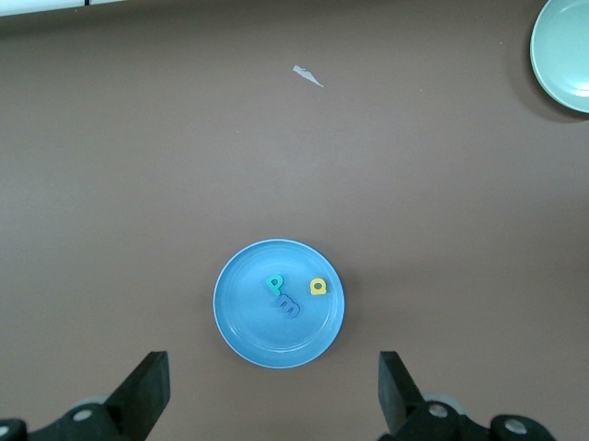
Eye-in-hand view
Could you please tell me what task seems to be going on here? Possibly picking up or sorting small letter-shaped pieces
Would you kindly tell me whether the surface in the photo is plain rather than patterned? Yes, the surface is a plain brownish colour.
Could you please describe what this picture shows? A blue plate holding three small colourful letter-shaped pieces sits on a plain brownish surface, with part of a pale turquoise dish at the upper right and two dark gripper fingers at the bottom.
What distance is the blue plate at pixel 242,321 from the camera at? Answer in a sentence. It's about 55.5 centimeters away.
